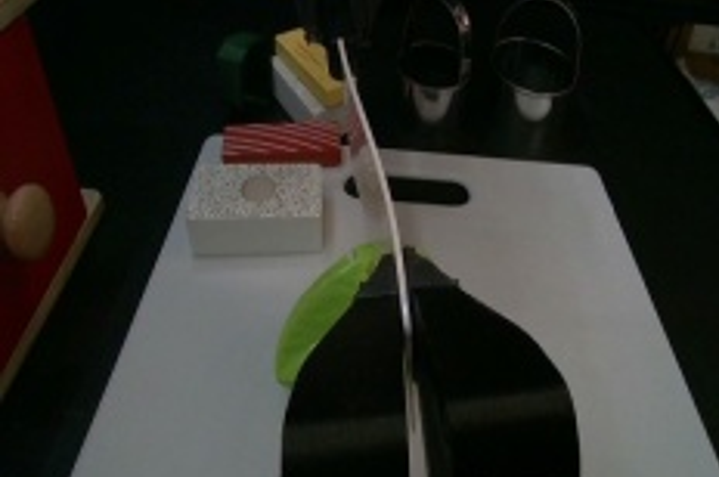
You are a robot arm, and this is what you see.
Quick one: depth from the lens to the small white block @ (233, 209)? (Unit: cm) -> 27.9
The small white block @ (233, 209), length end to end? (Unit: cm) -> 7.6
